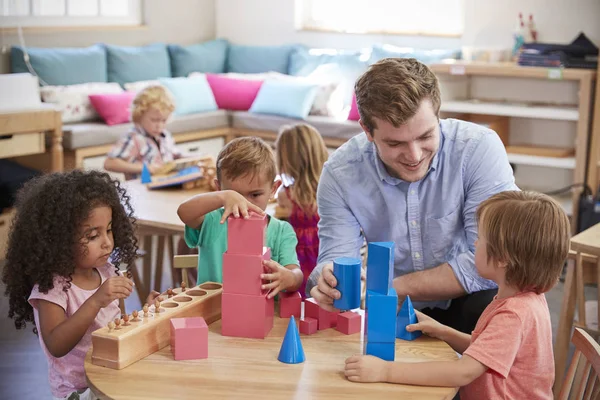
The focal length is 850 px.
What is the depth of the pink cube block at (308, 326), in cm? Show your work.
Edges: (298, 326), (317, 326)
Physical size: about 4.3 cm
Size in the image = 317 - 298 = 19 px
Depth = focal length * physical size / size in the image = 850 * 4.3 / 19 = 192.4 cm
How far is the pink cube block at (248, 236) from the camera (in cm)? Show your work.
Edges: (252, 212), (252, 255)
Physical size: about 8.9 cm
Size in the image = 255 - 212 = 43 px
Depth = focal length * physical size / size in the image = 850 * 8.9 / 43 = 175.9 cm
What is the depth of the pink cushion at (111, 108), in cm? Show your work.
Edges: (88, 97), (134, 97)
Physical size: about 31.5 cm
Size in the image = 134 - 88 = 46 px
Depth = focal length * physical size / size in the image = 850 * 31.5 / 46 = 582.1 cm
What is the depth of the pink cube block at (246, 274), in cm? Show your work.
Edges: (222, 257), (270, 257)
Physical size: about 10.2 cm
Size in the image = 270 - 222 = 48 px
Depth = focal length * physical size / size in the image = 850 * 10.2 / 48 = 180.6 cm
